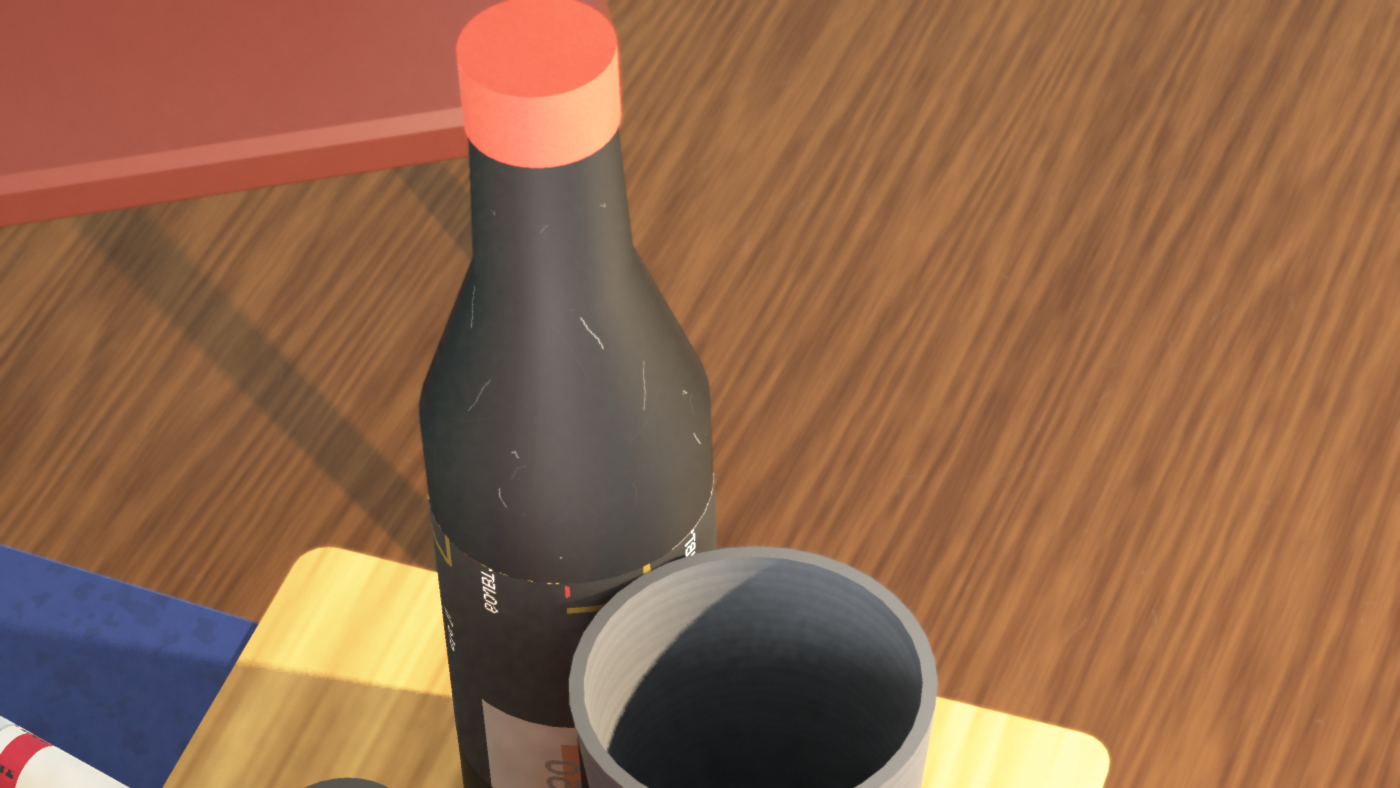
> Which is nearest the camera out of point [425, 507] and point [525, 763]?
Point [525, 763].
> Which is nearest the camera out of point [1305, 201] and the bottle near [551, 395]?
The bottle near [551, 395].
> Which is nearest the camera out of point [781, 719] and point [974, 276]?
Point [781, 719].
> Which is nearest the camera out of point [507, 782] and point [531, 213]?
Point [531, 213].
> How far is point [507, 782] from the bottle near [551, 395] (metres)? A rough figure will do.
0.12 m.
